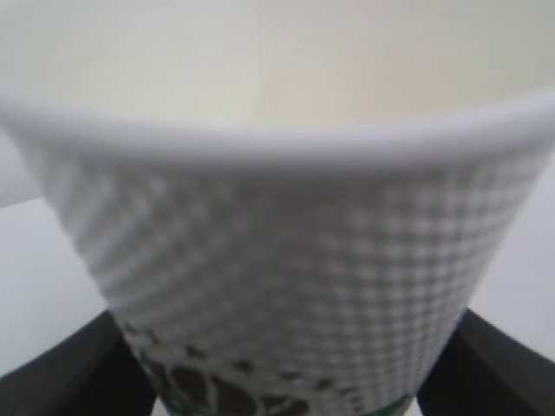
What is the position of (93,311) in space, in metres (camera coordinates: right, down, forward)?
(-0.069, 0.044, 0.160)

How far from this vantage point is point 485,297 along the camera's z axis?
0.165m

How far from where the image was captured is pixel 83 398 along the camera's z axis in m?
0.068

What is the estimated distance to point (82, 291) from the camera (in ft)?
0.554

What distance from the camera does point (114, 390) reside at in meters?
0.078

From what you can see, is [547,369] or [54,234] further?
[54,234]

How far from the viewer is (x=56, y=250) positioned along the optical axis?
0.189 m

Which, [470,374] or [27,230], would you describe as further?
[27,230]

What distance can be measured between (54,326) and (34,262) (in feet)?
0.132

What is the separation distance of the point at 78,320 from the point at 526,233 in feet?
0.631

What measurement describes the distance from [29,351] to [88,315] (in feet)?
0.069

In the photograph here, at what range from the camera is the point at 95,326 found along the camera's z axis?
8.4 centimetres

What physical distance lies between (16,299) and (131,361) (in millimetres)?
109

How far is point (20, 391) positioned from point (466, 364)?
74 mm

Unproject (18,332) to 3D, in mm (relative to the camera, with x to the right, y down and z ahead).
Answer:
(-92, 49, 153)

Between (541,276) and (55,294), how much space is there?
193mm

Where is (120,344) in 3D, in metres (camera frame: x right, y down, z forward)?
(-0.029, 0.028, 0.081)

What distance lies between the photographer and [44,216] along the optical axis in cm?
21.0

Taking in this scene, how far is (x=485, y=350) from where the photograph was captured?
0.248 feet

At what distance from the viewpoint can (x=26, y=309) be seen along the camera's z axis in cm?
16.1
